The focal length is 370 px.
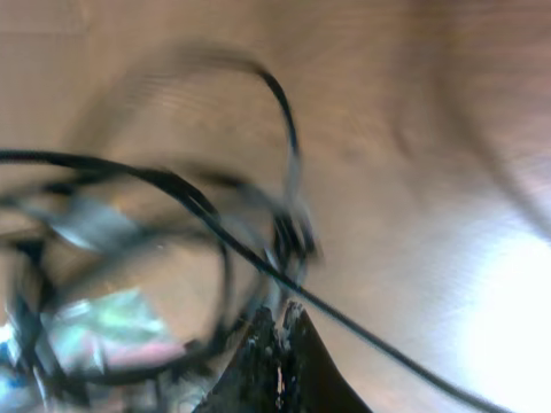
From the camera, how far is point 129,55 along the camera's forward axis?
1.882 feet

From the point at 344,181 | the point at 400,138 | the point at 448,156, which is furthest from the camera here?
the point at 344,181

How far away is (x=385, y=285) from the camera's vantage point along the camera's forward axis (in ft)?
0.86

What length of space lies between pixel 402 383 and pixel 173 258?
0.43 meters

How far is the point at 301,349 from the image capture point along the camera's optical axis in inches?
2.72

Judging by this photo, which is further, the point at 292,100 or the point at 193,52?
the point at 193,52

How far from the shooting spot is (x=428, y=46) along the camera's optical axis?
0.657ft

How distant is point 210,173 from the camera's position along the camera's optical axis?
0.44 m

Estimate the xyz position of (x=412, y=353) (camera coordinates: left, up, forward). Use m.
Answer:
(-0.095, -0.102, 0.258)

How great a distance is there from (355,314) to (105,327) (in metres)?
0.85

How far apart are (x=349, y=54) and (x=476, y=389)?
22.2 centimetres

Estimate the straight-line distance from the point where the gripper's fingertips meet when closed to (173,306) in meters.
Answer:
0.63

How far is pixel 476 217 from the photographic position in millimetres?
201

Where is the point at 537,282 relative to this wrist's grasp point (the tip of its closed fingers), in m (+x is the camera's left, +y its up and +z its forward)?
(-0.131, -0.003, 0.089)

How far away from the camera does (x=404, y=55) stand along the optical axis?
21.3 centimetres

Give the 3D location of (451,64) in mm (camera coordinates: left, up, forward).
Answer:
(-91, 74, 193)

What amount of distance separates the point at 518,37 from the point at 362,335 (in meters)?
0.22

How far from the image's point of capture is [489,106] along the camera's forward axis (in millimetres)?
183

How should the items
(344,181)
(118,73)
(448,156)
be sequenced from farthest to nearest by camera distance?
(118,73) > (344,181) > (448,156)

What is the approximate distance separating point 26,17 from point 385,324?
796mm

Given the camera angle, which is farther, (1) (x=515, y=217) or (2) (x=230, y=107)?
(2) (x=230, y=107)

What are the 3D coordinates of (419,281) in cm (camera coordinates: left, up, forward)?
(-9.2, -4.8, 24.0)

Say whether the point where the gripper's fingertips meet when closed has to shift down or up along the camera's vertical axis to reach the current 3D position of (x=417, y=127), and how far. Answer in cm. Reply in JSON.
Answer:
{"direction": "up", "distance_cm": 8.0}

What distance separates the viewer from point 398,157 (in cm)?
23.1

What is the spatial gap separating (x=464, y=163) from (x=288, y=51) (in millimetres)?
159

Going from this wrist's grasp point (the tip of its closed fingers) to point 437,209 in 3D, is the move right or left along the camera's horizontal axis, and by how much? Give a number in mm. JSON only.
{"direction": "right", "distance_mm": 96}
